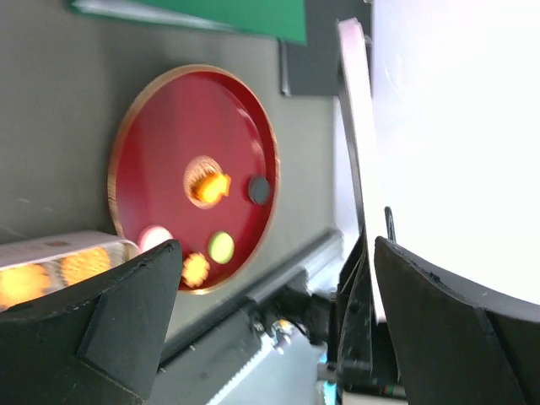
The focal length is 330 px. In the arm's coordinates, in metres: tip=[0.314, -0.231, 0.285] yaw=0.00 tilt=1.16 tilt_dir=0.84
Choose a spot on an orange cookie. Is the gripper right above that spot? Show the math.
Orange cookie: at (89, 263)
Where the gripper would land: (36, 206)
Offset right in the picture ≈ 0.037 m
Offset up in the picture ≈ -0.061 m
Picture right, in the arm's axes = (cos(yaw), sin(yaw)) = (cos(0.00), sin(0.00)) = (1.000, 0.000)
Picture up, in the arm's axes = (-sin(yaw), cos(yaw)) = (0.000, 1.000)
Move = offset right · picture right + offset up · picture up = 0.037 · (1.000, 0.000) + (-0.061) · (0.000, 1.000) = (0.037, -0.061) m
Target = tip + move = (0.314, -0.231) + (0.037, -0.061) = (0.351, -0.292) m
Distance to move = √(0.037² + (-0.061)²) = 0.071 m
Lined up (within 0.02 m)? 0.071 ≥ 0.02, so no
